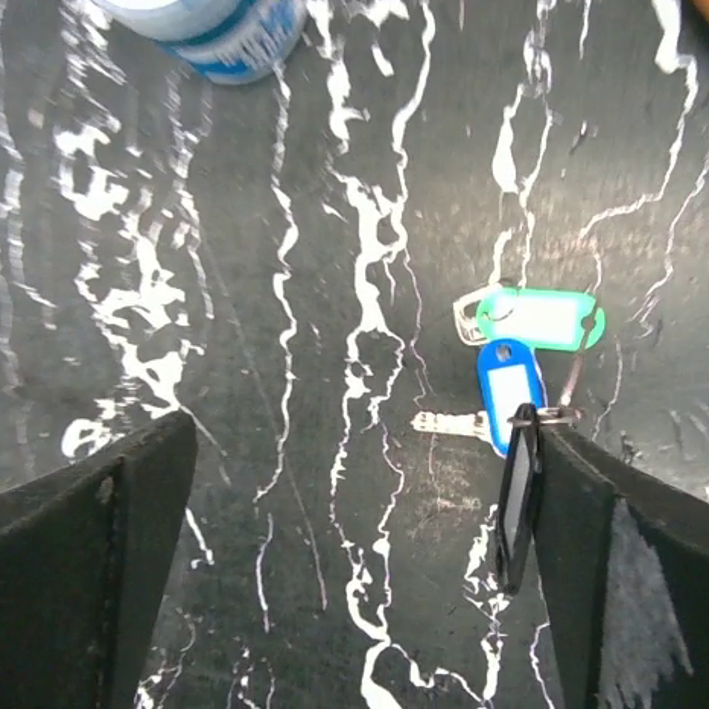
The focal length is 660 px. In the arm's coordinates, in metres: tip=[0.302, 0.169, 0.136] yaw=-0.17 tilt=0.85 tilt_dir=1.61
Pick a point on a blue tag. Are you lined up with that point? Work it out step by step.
Blue tag: at (510, 384)
Going straight down, the gripper lands at: (437, 380)
Gap right in the picture ≈ 0.030 m
Gap up in the picture ≈ -0.001 m
Picture right, in the arm's axes = (cos(yaw), sin(yaw)) = (cos(-0.17), sin(-0.17)) = (0.986, -0.169)
Picture up, in the arm's axes = (-sin(yaw), cos(yaw)) = (0.169, 0.986)
Move = gap right · picture right + gap up · picture up = 0.030 · (0.986, -0.169) + (-0.001) · (0.169, 0.986) = (0.029, -0.006) m
Goal = tip + move = (0.302, 0.169) + (0.029, -0.006) = (0.331, 0.163) m
Distance to move = √(0.029² + (-0.006)²) = 0.030 m
Lined up (within 0.02 m)? 0.030 ≥ 0.02, so no
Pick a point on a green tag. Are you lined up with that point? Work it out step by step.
Green tag: at (536, 317)
Going straight down, the gripper lands at: (437, 380)
Gap right in the picture ≈ 0.039 m
Gap up in the picture ≈ 0.025 m
Picture right, in the arm's axes = (cos(yaw), sin(yaw)) = (cos(-0.17), sin(-0.17)) = (0.986, -0.169)
Picture up, in the arm's axes = (-sin(yaw), cos(yaw)) = (0.169, 0.986)
Move = gap right · picture right + gap up · picture up = 0.039 · (0.986, -0.169) + 0.025 · (0.169, 0.986) = (0.043, 0.018) m
Goal = tip + move = (0.302, 0.169) + (0.043, 0.018) = (0.345, 0.187) m
Distance to move = √(0.043² + 0.018²) = 0.047 m
Lined up (within 0.02 m)? 0.047 ≥ 0.02, so no
